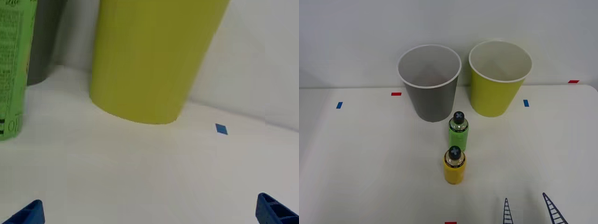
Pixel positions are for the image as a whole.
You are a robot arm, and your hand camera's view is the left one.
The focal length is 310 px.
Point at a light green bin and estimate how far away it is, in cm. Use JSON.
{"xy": [156, 37], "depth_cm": 40.7}
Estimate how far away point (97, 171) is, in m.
0.33
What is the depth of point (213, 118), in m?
0.58
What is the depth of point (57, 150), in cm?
34.1
